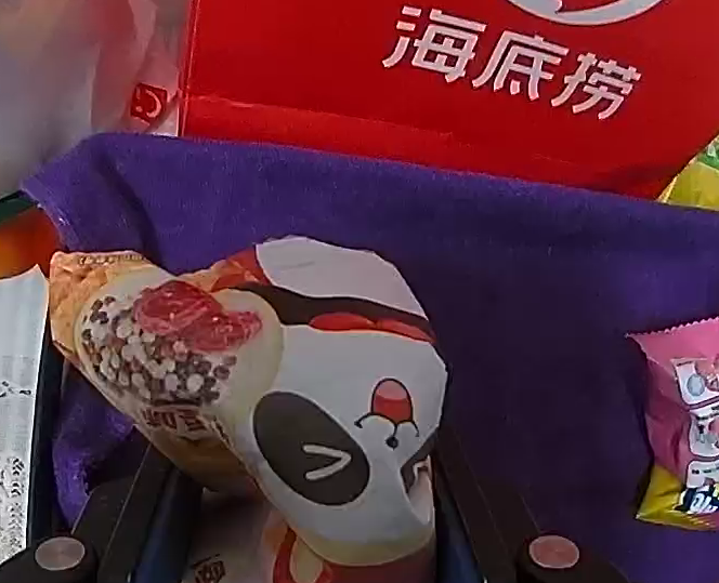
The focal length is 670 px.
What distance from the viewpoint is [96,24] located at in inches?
8.45

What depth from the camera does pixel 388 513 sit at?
8.1 cm

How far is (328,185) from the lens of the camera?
24.4cm

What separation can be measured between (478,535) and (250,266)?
5.2 cm

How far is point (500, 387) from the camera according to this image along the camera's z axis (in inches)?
9.98

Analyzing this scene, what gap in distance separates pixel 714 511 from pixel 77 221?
25.8 cm

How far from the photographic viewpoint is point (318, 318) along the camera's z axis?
92 millimetres

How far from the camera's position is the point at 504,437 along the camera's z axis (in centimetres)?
24.3

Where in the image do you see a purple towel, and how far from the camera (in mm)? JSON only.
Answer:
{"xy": [552, 287], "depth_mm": 284}

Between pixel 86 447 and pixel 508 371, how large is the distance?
0.161m

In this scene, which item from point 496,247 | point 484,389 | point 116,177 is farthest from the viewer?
point 496,247

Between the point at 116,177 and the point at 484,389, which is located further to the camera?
the point at 484,389

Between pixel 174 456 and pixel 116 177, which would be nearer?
pixel 174 456

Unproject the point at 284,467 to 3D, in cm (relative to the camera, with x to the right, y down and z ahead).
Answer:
(-0.9, 2.2, 8.0)

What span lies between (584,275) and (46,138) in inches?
9.12

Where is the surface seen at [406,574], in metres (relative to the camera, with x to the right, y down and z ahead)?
(0.007, 0.040, 0.088)

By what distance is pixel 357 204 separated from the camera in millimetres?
251

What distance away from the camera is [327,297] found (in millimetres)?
97
